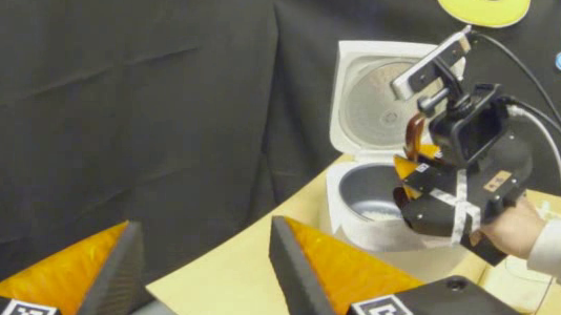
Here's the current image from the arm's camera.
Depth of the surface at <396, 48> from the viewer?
554 mm.
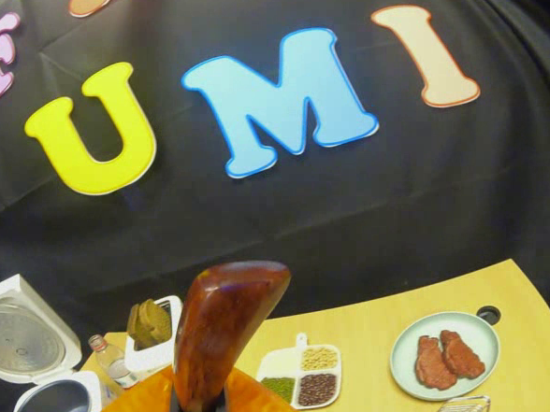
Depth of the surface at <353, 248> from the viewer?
686 mm.
